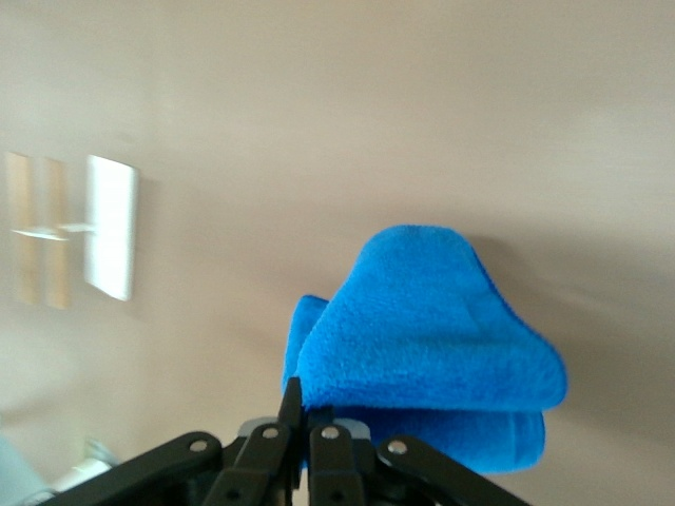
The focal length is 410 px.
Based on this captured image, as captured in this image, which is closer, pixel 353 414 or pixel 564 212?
pixel 353 414

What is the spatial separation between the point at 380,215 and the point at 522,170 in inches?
5.70

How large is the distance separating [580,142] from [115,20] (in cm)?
71.0

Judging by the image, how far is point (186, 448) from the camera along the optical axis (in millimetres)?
108

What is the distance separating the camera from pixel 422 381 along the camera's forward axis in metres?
0.157

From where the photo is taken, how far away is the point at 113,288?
29.32 inches

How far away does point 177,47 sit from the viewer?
0.580 metres

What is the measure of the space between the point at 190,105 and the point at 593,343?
1.855 feet

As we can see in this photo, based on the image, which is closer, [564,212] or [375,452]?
[375,452]

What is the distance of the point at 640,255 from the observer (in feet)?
1.032

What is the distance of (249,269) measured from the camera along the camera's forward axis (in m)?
0.548

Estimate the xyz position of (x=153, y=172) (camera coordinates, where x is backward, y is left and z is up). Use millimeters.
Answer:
(-643, 296, 130)

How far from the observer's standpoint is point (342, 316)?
178mm

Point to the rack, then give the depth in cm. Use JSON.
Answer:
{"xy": [111, 228], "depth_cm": 72.7}

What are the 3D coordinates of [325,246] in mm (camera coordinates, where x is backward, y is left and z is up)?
(-477, 17, 10)

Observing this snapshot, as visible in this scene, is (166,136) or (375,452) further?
(166,136)

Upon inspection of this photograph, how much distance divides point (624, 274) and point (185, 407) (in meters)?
0.636

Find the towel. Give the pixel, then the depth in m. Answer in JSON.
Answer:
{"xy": [432, 352], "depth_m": 0.164}

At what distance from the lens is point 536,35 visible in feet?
1.104
